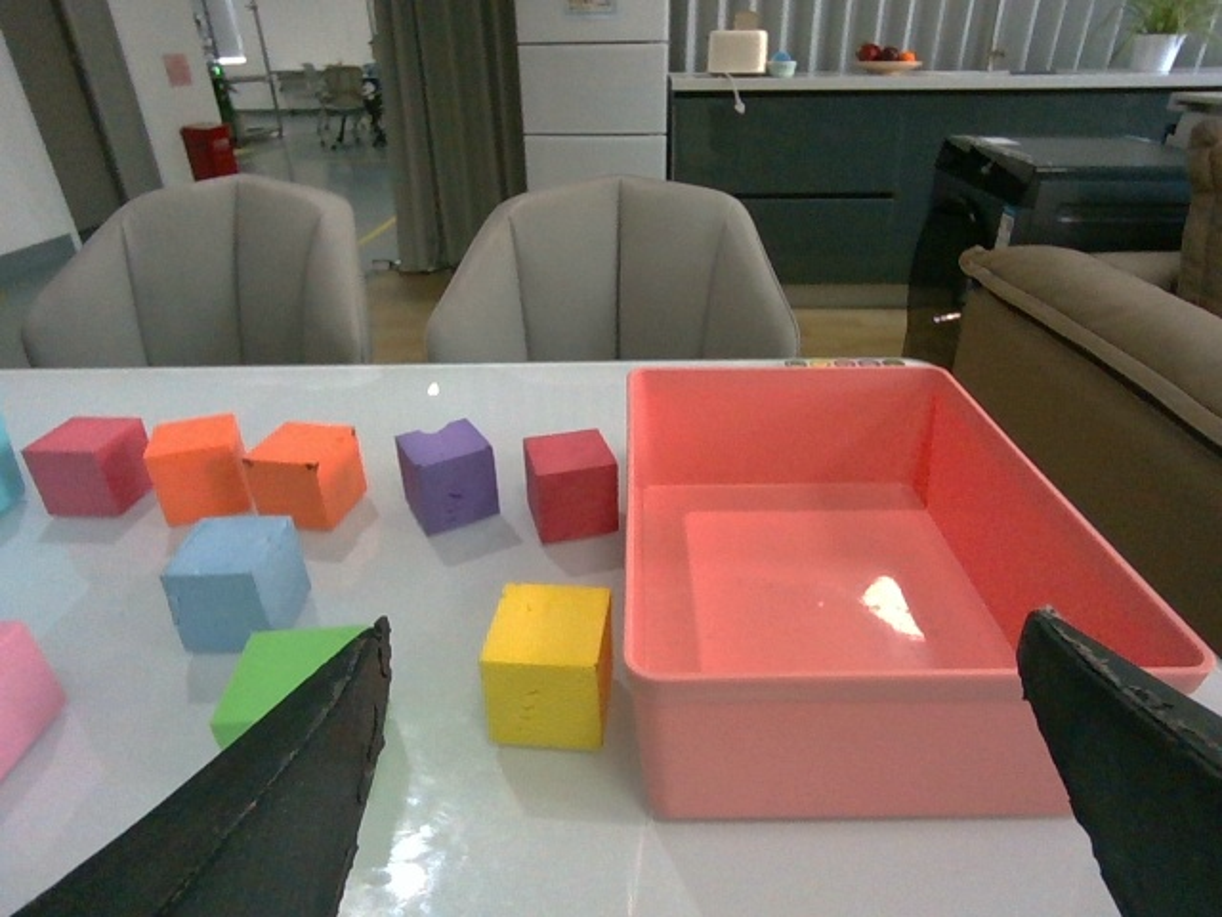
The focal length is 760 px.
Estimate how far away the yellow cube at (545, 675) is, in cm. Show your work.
True size ~ 8.5 cm
Opposite edges: (542, 747), (549, 585)
Size in the image = sqrt((549 - 542)**2 + (747 - 585)**2) = 162 px
Depth = focal length * true size / size in the image = 760 * 8.5 / 162 = 39.9 cm
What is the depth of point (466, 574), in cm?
54.1
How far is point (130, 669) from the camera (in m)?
0.464
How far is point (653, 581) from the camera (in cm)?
52.5
